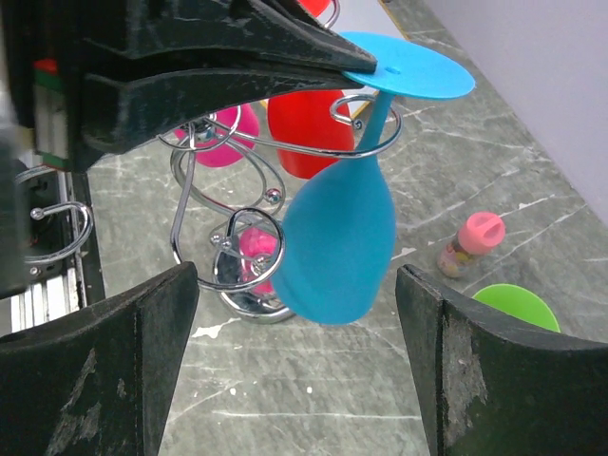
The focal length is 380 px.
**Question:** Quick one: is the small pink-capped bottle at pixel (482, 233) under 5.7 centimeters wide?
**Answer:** Yes

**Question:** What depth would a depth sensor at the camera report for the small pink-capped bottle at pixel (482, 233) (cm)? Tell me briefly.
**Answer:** It's roughly 40 centimeters from the lens.

